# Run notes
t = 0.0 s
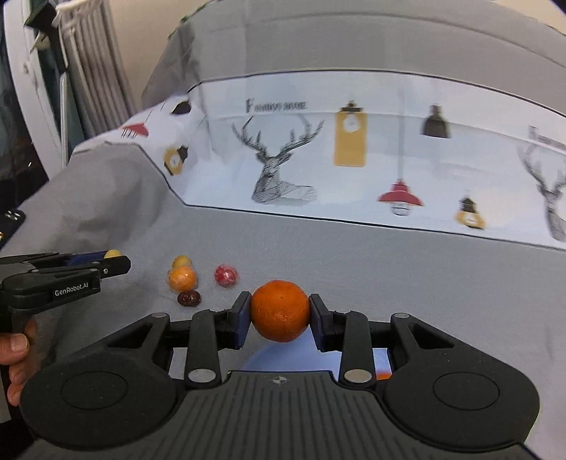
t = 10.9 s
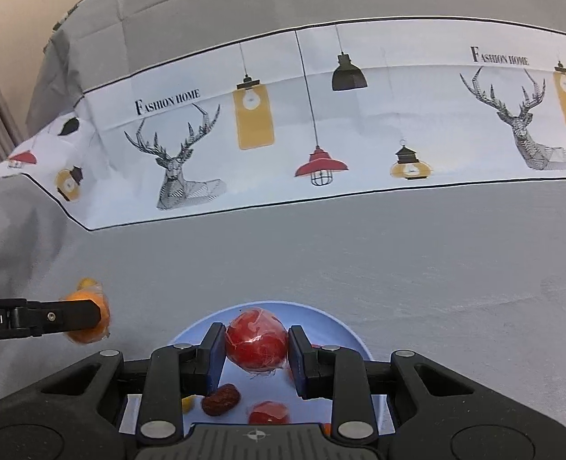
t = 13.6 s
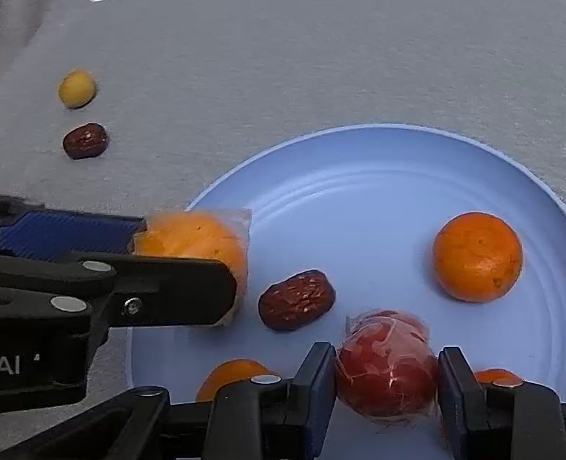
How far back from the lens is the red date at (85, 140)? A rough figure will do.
34 centimeters
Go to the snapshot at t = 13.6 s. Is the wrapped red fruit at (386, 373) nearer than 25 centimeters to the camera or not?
yep
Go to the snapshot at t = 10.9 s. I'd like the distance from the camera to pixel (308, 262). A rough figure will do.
38 centimeters
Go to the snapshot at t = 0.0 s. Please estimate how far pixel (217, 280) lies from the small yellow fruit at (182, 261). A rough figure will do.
7 centimeters
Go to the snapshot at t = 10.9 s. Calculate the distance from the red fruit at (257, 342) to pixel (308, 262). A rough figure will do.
25 centimeters
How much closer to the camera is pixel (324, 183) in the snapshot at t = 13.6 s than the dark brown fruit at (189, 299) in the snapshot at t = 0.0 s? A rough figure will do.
5 centimeters
